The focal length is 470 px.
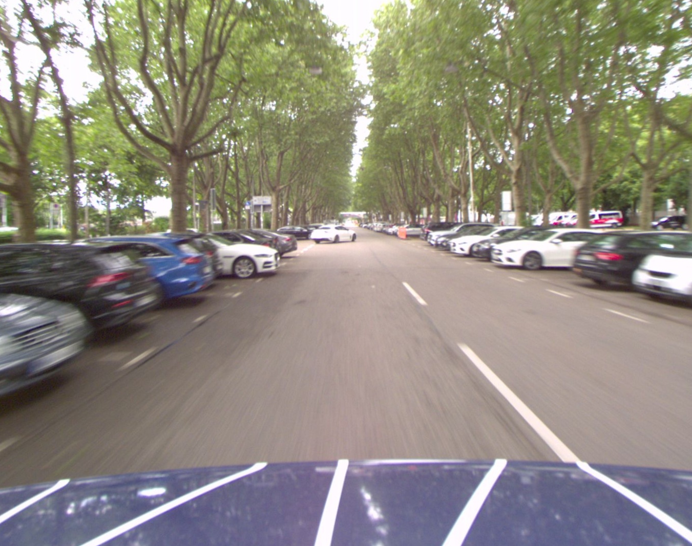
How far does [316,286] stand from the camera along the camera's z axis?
1248 centimetres

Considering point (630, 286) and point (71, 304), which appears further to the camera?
point (630, 286)

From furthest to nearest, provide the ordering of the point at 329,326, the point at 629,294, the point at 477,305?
the point at 629,294 → the point at 477,305 → the point at 329,326

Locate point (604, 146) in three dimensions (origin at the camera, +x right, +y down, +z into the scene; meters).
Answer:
(21.85, -10.78, 38.66)

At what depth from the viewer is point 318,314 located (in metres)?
8.79

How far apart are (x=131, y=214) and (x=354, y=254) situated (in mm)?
26521

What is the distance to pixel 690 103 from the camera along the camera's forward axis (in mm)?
31327

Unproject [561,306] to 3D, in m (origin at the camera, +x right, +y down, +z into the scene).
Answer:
(4.36, 0.64, 9.60)

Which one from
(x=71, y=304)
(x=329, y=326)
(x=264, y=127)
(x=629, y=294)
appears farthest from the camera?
(x=264, y=127)

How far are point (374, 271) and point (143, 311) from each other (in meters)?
9.70

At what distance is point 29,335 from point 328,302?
6.10m

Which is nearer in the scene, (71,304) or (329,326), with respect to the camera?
(71,304)

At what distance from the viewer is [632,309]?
9.39 metres

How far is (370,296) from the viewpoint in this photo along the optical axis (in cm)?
1081

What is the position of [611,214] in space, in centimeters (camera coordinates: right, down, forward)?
(3614, -809, 6327)

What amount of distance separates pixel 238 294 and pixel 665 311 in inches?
358

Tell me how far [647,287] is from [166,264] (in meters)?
9.50

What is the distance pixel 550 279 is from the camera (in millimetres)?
14027

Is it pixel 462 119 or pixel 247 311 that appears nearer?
pixel 247 311

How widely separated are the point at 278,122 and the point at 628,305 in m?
39.8

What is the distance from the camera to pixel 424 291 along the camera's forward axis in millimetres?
11236

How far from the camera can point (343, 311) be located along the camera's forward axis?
29.3 feet

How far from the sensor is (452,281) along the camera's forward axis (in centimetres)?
1318
